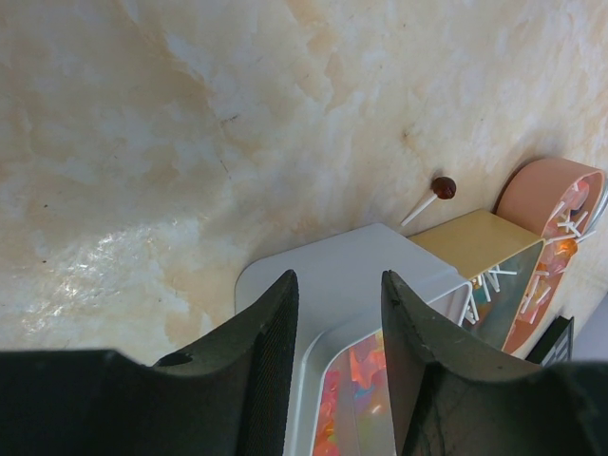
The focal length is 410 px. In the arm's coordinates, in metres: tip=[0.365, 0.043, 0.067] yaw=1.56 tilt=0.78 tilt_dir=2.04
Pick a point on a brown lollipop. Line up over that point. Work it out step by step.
Brown lollipop: pixel (444, 185)
Going straight down, the gripper lands at: (263, 226)
Gap right in the image ~ 0.120 m
Gap up in the image ~ -0.013 m (measured parallel to the ground, though from here the point appears above the landing spot)
Image right, in the arm's axes = (cos(yaw), sin(yaw)) = (cos(1.56), sin(1.56)) = (0.011, 1.000)
Image up, in the arm's axes = (-sin(yaw), cos(yaw)) = (-1.000, 0.011)
Move = gap right * image right + gap up * image up = 0.120 * (0.011, 1.000) + (-0.013) * (-1.000, 0.011) = (0.014, 0.120) m
Target = tip + move = (0.365, 0.043) + (0.014, 0.120) = (0.379, 0.163) m
Distance to move = sqrt(0.014**2 + 0.120**2) = 0.121 m
Lined up before moving (within 0.02 m)? 0.121 >= 0.02, so no
